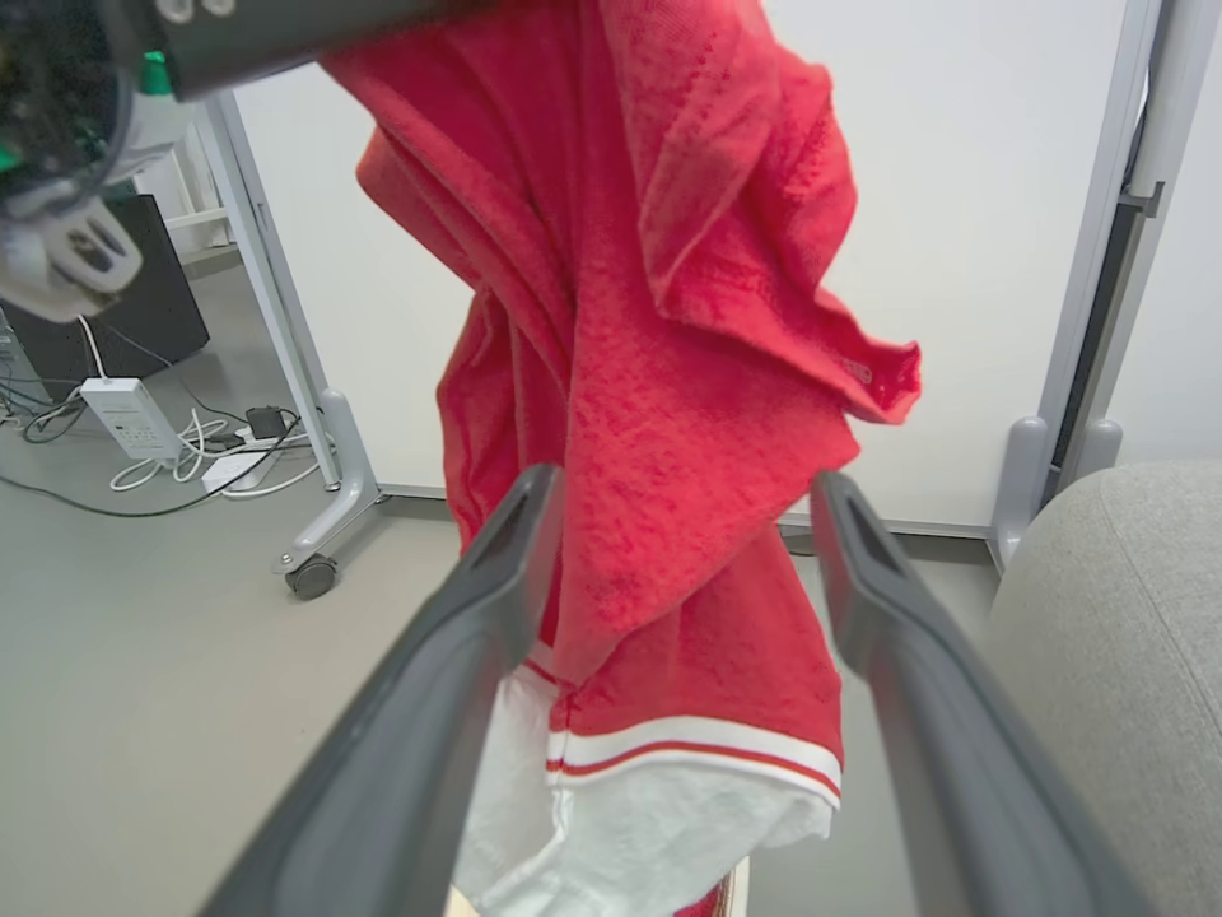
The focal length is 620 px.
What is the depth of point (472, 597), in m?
0.074
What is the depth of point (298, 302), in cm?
84.7
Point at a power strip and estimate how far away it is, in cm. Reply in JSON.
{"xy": [121, 403], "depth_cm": 109.6}
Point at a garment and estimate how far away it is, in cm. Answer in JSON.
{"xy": [609, 157], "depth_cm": 11.7}
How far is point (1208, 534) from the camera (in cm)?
35.6
